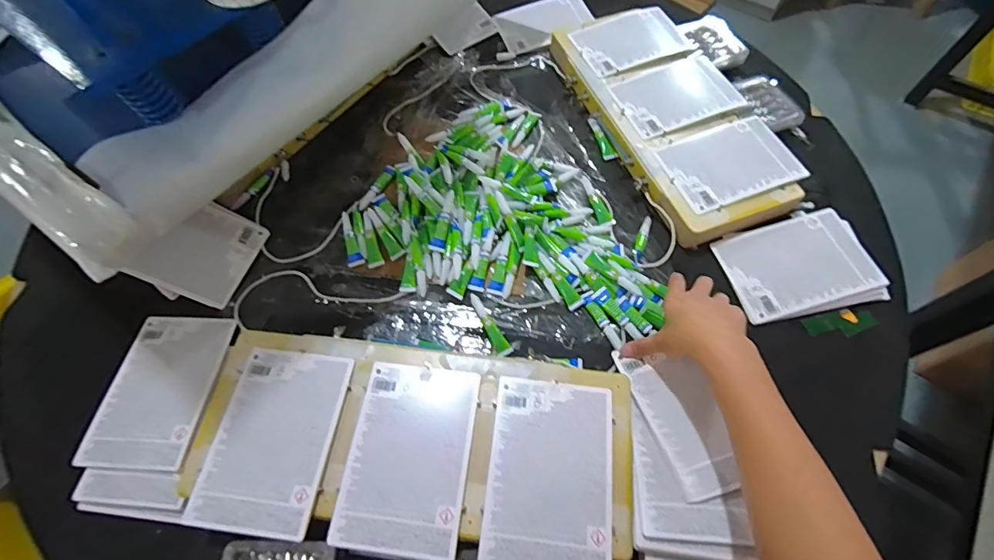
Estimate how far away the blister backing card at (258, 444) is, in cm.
43.8
